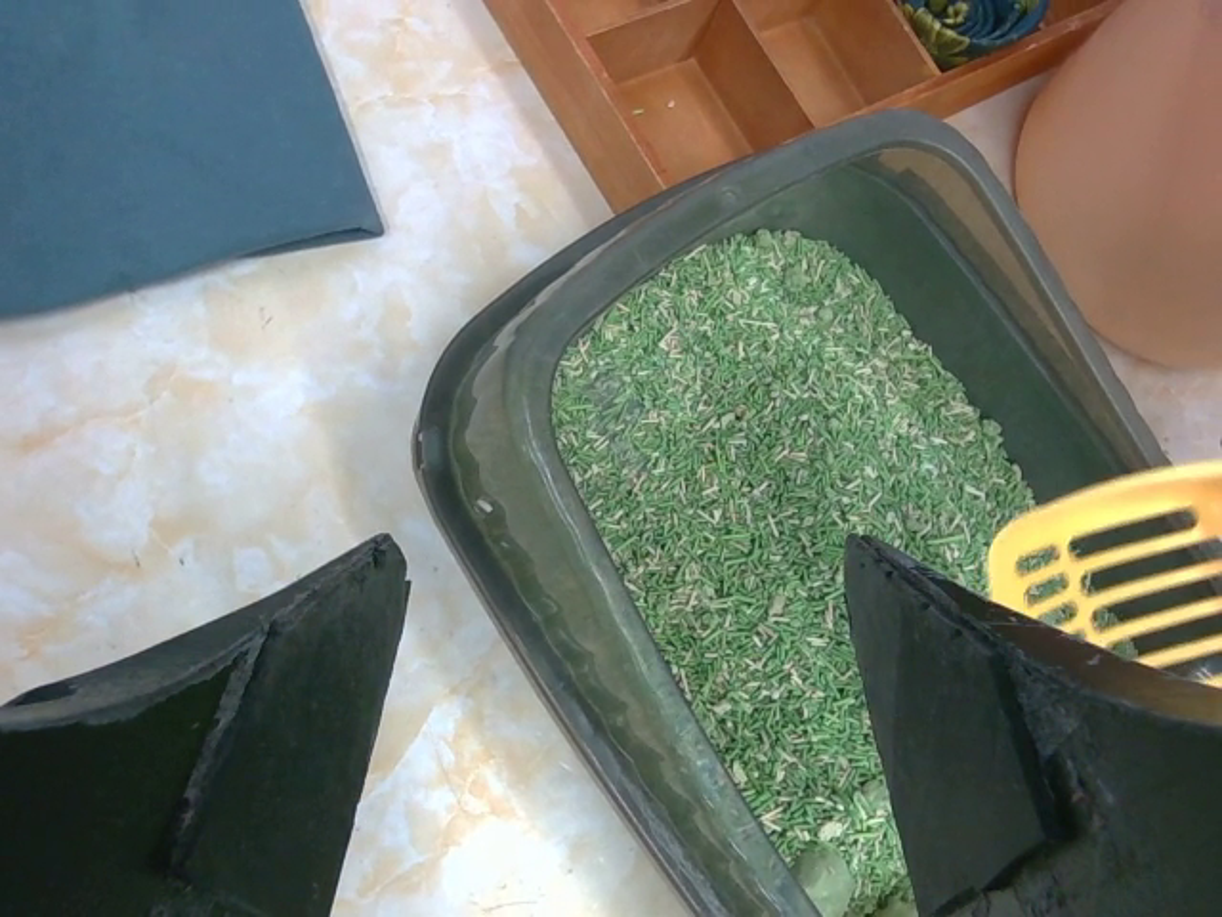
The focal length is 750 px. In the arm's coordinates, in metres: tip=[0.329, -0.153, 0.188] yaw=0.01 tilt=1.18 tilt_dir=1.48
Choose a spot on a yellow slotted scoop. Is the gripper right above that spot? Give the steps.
Yellow slotted scoop: pixel (1114, 562)
Where the gripper would land: (566, 598)
Error right in the picture: about 0.147 m
Error up in the picture: about 0.008 m
Picture right, in the arm's axes = (cos(yaw), sin(yaw)) = (cos(0.01), sin(0.01)) = (1.000, 0.010)
Picture up, in the arm's axes = (-sin(yaw), cos(yaw)) = (-0.010, 1.000)
Move = error right * picture right + error up * picture up = 0.147 * (1.000, 0.010) + 0.008 * (-0.010, 1.000) = (0.147, 0.009) m
Target = tip + move = (0.329, -0.153) + (0.147, 0.009) = (0.476, -0.144) m
Distance to move = sqrt(0.147^2 + 0.009^2) = 0.147 m
Lined up (within 0.02 m)? 0.147 >= 0.02, so no
